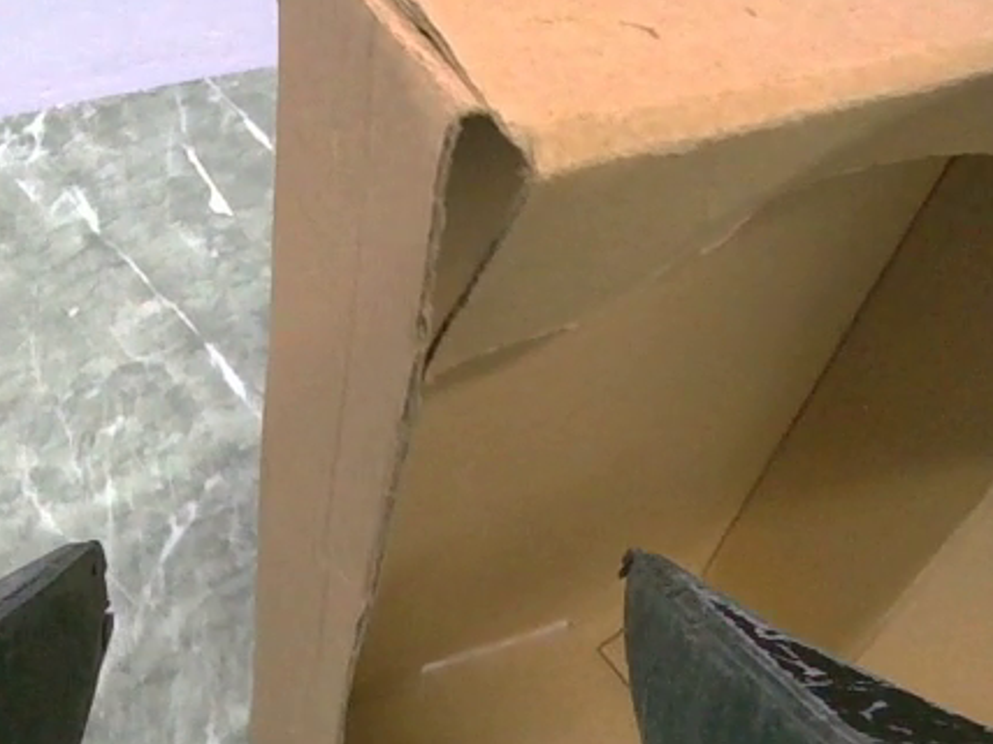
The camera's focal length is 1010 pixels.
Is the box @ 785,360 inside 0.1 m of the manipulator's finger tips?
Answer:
No
